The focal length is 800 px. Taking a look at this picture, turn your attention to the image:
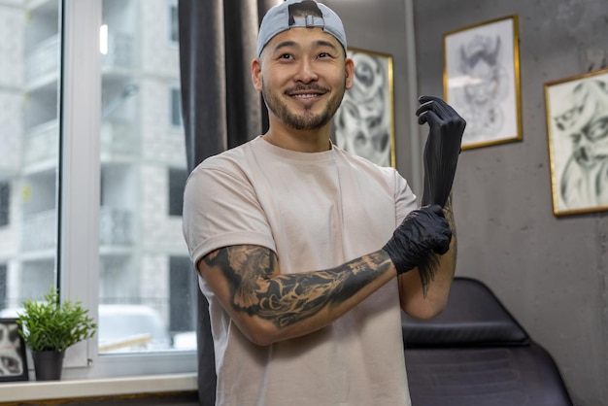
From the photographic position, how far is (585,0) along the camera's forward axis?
2836 mm

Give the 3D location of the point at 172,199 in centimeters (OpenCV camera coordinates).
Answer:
(-47, -1, 284)

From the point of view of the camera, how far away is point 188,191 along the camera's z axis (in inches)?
60.7

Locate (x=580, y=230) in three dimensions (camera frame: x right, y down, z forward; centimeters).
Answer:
(96, 10, 279)

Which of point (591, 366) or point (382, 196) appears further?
point (591, 366)

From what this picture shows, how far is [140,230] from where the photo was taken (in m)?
2.76

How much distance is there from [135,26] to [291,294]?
1.76m

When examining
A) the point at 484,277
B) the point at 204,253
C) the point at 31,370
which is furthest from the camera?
the point at 484,277

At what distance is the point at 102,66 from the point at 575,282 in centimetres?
180

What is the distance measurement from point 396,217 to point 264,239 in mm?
324

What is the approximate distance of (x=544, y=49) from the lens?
9.62 ft

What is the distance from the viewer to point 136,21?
2846mm

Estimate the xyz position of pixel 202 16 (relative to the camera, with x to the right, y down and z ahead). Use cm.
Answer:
(-33, -60, 258)

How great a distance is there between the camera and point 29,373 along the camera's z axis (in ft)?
8.11

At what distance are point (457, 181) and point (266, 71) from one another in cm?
173

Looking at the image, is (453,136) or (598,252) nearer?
(453,136)

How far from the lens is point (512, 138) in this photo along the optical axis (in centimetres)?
299

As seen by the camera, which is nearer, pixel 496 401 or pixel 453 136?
pixel 453 136

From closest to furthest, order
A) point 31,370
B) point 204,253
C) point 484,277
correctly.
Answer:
point 204,253
point 31,370
point 484,277

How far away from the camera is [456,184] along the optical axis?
316 centimetres

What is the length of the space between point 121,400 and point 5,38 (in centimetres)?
122

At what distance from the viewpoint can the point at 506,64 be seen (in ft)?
9.91

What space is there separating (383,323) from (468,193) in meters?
1.72
